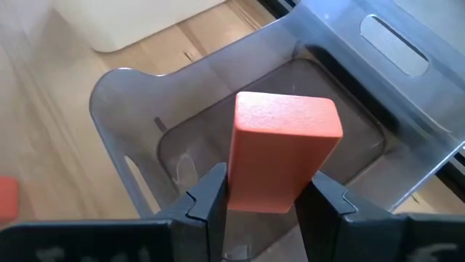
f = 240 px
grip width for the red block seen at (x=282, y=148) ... 0.031 meters
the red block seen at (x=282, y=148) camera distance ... 0.071 meters
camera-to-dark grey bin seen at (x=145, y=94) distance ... 0.153 meters
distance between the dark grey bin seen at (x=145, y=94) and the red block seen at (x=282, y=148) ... 0.114 meters
